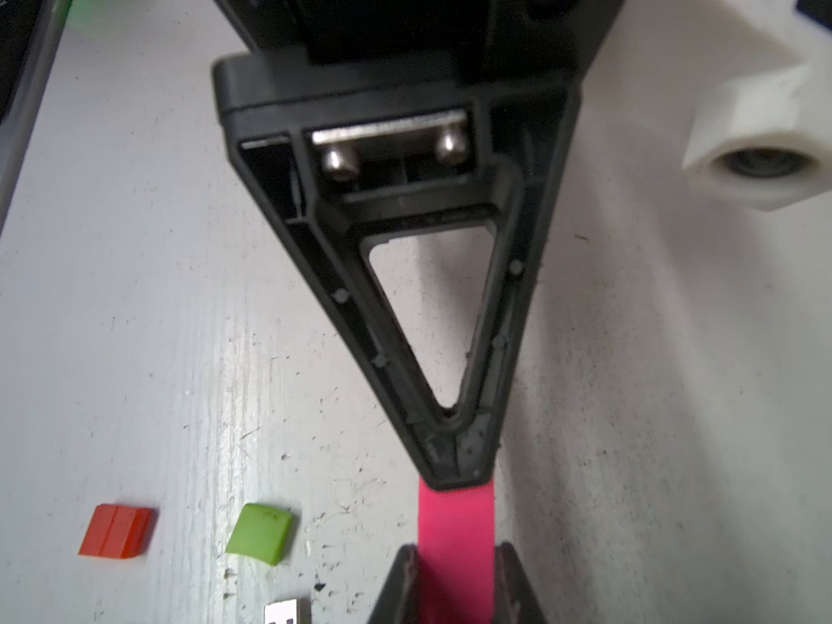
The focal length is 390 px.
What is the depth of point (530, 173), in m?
0.073
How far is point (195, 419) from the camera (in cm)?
16.5
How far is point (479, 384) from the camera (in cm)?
8.5
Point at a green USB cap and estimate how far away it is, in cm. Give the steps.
Position in the image: (257, 539)
Endpoints: (235, 525), (285, 540)
Size in the image = √((285 - 235)² + (540 - 525)²) = 52 px
Real size ≈ 1.9 cm
Distance from the camera = focal length × real size / size in the image = 390 × 1.9 / 52 = 14.2 cm
